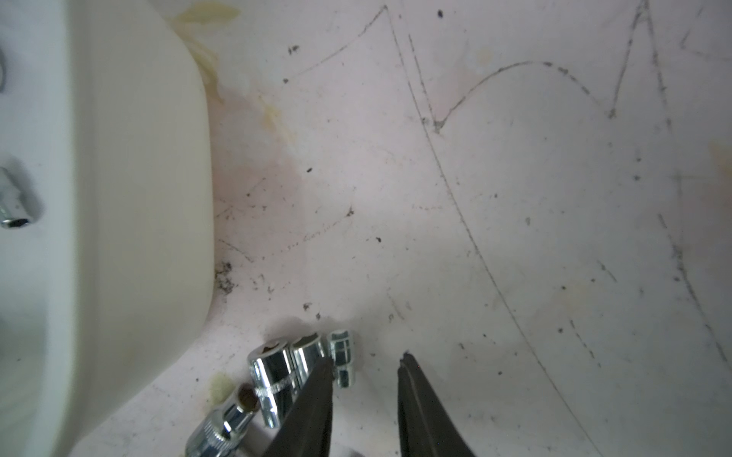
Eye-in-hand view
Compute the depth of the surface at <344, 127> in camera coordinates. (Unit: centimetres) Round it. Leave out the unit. 11
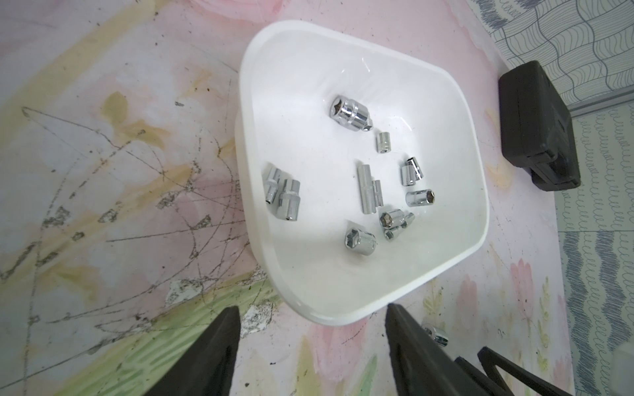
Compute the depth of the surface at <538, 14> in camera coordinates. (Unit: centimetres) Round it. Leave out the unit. 45
